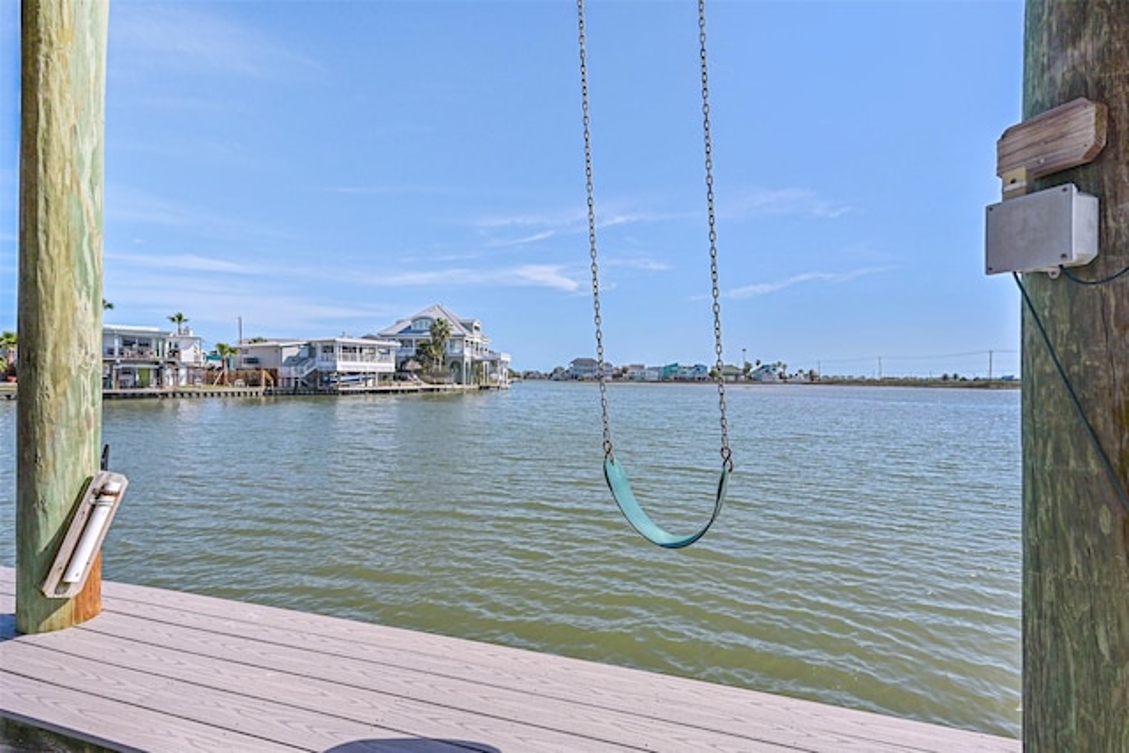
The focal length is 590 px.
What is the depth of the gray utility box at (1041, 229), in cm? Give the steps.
Edges: (984, 229), (1099, 229)
Real size ≈ 20.1 cm
Apparent size = 1099 - 984 = 115 px
Distance from the camera = focal length × real size / apparent size = 590 × 20.1 / 115 = 103.1 cm
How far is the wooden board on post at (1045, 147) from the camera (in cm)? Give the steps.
Edges: (996, 168), (1108, 119)
Real size ≈ 21.8 cm
Apparent size = √((1108 - 996)² + (168 - 119)²) = 122 px
Distance from the camera = focal length × real size / apparent size = 590 × 21.8 / 122 = 105.4 cm
